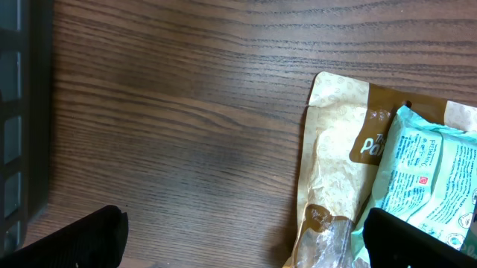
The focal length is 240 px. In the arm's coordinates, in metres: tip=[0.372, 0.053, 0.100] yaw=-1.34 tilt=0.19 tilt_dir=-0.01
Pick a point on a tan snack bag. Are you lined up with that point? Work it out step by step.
Tan snack bag: at (353, 107)
Going straight down, the gripper lands at: (232, 141)
Gap right in the picture ≈ 0.094 m
Gap up in the picture ≈ 0.029 m
Picture right, in the arm's axes = (cos(yaw), sin(yaw)) = (cos(-1.34), sin(-1.34)) = (0.229, -0.973)
Picture up, in the arm's axes = (-sin(yaw), cos(yaw)) = (0.973, 0.229)
Move = gap right · picture right + gap up · picture up = 0.094 · (0.229, -0.973) + 0.029 · (0.973, 0.229) = (0.050, -0.085) m
Goal = tip + move = (0.372, 0.053) + (0.050, -0.085) = (0.422, -0.032) m
Length of the move = √(0.050² + (-0.085)²) = 0.099 m
Lined up (within 0.02 m)? 0.099 ≥ 0.02, so no
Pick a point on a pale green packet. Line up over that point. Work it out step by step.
Pale green packet: at (425, 186)
Going straight down, the gripper lands at: (232, 141)
Gap right in the picture ≈ 0.140 m
Gap up in the picture ≈ -0.024 m
Picture right, in the arm's axes = (cos(yaw), sin(yaw)) = (cos(-1.34), sin(-1.34)) = (0.229, -0.973)
Picture up, in the arm's axes = (-sin(yaw), cos(yaw)) = (0.973, 0.229)
Move = gap right · picture right + gap up · picture up = 0.140 · (0.229, -0.973) + (-0.024) · (0.973, 0.229) = (0.009, -0.142) m
Goal = tip + move = (0.372, 0.053) + (0.009, -0.142) = (0.381, -0.089) m
Length of the move = √(0.009² + (-0.142)²) = 0.142 m
Already lined up (within 0.02 m)? 0.142 ≥ 0.02, so no
